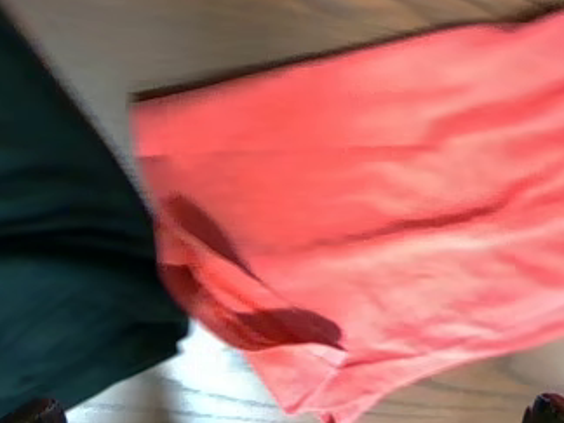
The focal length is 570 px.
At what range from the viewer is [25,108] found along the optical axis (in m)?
0.283

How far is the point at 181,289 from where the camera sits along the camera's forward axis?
1.123 ft

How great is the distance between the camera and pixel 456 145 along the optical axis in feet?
1.186

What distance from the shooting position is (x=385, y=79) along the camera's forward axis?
1.096 ft

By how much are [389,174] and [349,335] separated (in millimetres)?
115

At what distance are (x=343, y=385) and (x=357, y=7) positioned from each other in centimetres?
25.3

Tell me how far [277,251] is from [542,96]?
0.201 m

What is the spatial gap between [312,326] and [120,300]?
0.414 feet

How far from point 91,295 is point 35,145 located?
8.9 centimetres

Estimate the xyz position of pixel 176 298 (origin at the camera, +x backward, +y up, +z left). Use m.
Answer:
(-0.343, -0.053, 0.063)

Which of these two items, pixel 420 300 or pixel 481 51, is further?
pixel 420 300

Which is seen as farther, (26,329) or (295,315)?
(295,315)

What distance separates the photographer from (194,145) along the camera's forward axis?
317 millimetres

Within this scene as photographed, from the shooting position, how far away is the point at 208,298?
0.349 meters

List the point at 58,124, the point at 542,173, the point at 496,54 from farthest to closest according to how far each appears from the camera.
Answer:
the point at 542,173 > the point at 496,54 > the point at 58,124

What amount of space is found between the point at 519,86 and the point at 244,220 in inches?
7.69

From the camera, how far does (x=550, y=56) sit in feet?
1.177

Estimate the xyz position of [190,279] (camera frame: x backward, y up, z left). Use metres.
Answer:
(-0.341, -0.041, 0.055)

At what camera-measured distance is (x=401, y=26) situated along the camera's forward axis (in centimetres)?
32.6

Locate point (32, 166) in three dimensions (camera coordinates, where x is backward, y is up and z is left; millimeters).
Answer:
(-294, 23, 128)

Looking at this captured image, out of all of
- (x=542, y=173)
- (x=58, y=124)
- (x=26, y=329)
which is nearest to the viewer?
(x=58, y=124)

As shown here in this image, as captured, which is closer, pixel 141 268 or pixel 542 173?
pixel 141 268

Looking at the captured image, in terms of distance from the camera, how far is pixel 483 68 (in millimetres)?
349
